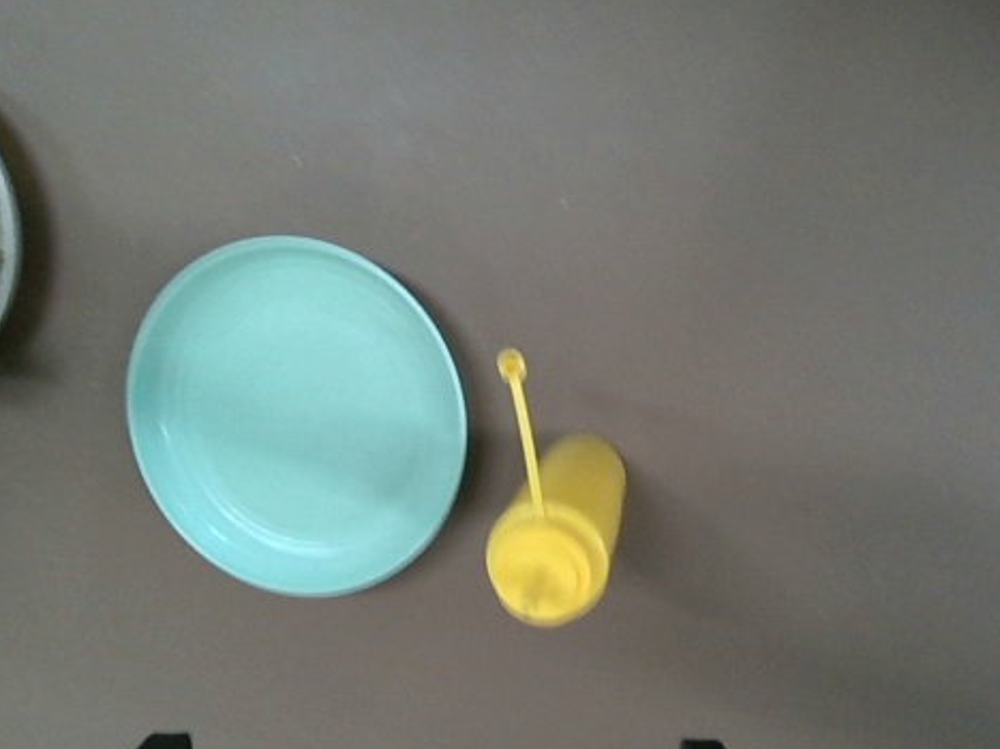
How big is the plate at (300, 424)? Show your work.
Actual size ~ 19.7 cm
Opposite edges: (296, 238), (296, 593)
Size in the image = 593 - 238 = 355 px
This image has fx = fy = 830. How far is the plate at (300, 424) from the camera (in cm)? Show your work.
Distance = focal length * actual size / size in the image = 830 * 19.7 / 355 = 46.1 cm
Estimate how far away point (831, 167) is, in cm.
39.2
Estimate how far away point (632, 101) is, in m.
0.403
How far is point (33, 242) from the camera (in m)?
0.487
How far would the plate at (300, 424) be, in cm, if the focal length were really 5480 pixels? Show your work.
Distance = focal length * actual size / size in the image = 5480 * 19.7 / 355 = 304.1 cm
